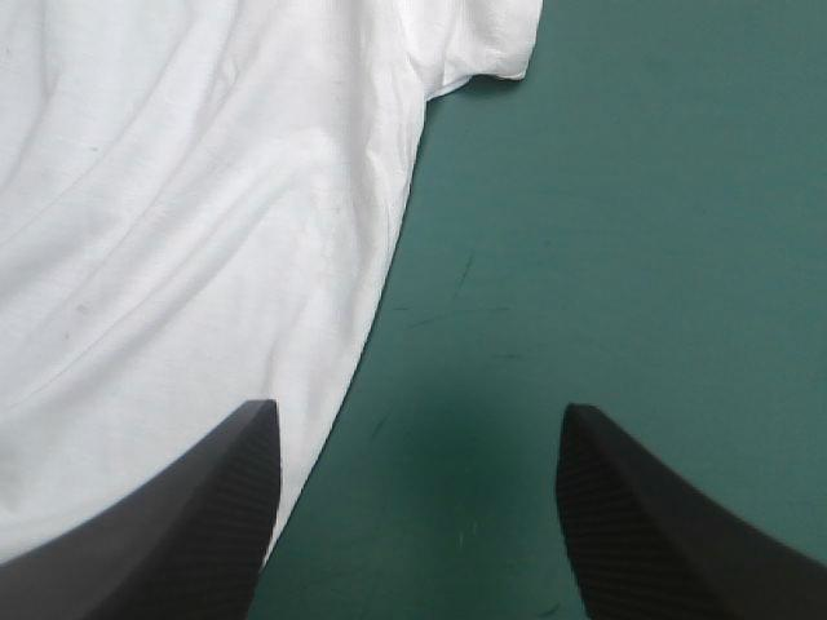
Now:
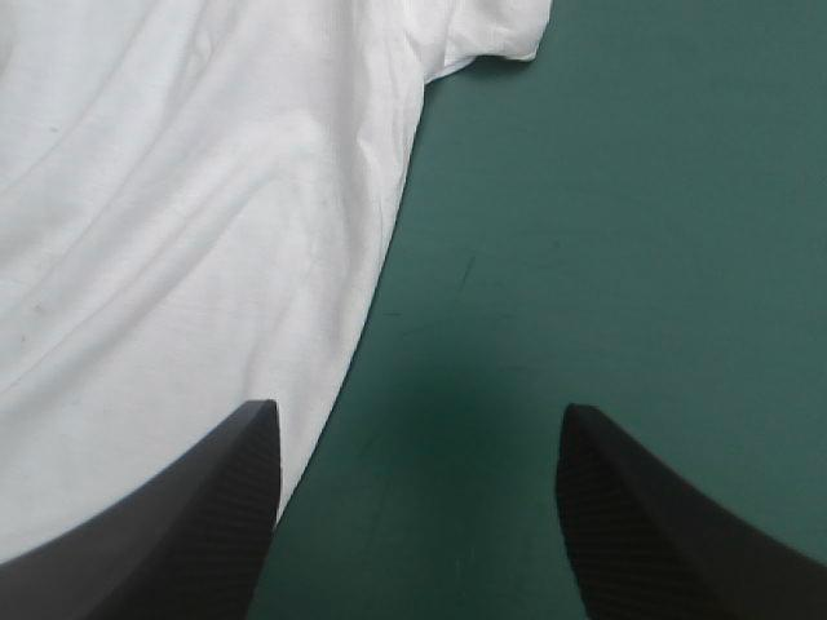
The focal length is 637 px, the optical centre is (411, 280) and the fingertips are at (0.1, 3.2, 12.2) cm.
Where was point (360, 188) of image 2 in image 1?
[369, 195]
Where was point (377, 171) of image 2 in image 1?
[385, 178]
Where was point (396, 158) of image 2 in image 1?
[401, 167]
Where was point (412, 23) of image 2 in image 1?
[414, 47]
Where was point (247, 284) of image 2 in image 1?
[268, 283]
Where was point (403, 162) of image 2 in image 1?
[408, 171]
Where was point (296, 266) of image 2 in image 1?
[312, 266]
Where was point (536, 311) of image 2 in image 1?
[533, 306]
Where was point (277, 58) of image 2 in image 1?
[294, 82]
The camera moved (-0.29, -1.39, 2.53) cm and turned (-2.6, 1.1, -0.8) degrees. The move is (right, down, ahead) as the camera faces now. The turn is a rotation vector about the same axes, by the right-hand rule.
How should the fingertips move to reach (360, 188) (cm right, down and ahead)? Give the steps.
In image 1: (369, 195)
Lens distortion: small
Without the rotation = (369, 195) rotated by (2.6, -1.1, 0.8) degrees = (358, 165)
Shift in y = 165 - 188 = -23 px
Pixels from centre = 165 - 280 = -115 px
Depth = (focal length * move down - pixels from centre * move ahead) / shift = (637 * (-1.39) - (-115) * 2.53) / (-23) = (-885.43 - (-290.95)) / (-23) = -594.48 / (-23) = 25.8 cm
Right of the camera = (x - centre x) * depth / focal length = (360 - 411) * 25.8 / 637 = -2.1 cm
Down from the camera = (y - centre y) * depth / focal length = (188 - 280) * 25.8 / 637 = -3.7 cm
Offset = (right, down, depth) - fingertips = (-2.1, -3.7, 25.8) - (0.1, 3.2, 12.2) = (-2.2, -6.9, 13.6) cm
Between the fingers? no
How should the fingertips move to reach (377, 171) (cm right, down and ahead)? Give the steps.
In image 1: (385, 178)
Lens distortion: small
Without the rotation = (385, 178) rotated by (2.6, -1.1, 0.8) degrees = (374, 148)
Shift in y = 148 - 171 = -23 px
Pixels from centre = 148 - 280 = -132 px
Depth = (focal length * move down - pixels from centre * move ahead) / shift = (637 * (-1.39) - (-132) * 2.53) / (-23) = (-885.43 - (-333.96)) / (-23) = -551.47 / (-23) = 24.0 cm
Right of the camera = (x - centre x) * depth / focal length = (377 - 411) * 24.0 / 637 = -1.3 cm
Down from the camera = (y - centre y) * depth / focal length = (171 - 280) * 24.0 / 637 = -4.1 cm
Offset = (right, down, depth) - fingertips = (-1.3, -4.1, 24.0) - (0.1, 3.2, 12.2) = (-1.4, -7.3, 11.8) cm
Between the fingers? no
